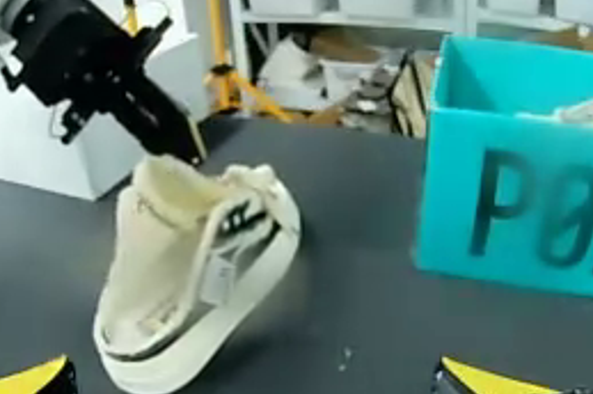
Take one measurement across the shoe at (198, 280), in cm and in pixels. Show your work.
Actual span ≈ 13.0 cm
Opposite edges: (112, 264), (265, 293)
Span in the image = √((265 - 112)² + (293 - 264)²) = 156 px
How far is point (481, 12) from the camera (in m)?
1.92
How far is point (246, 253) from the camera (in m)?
0.39
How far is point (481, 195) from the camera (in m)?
0.36
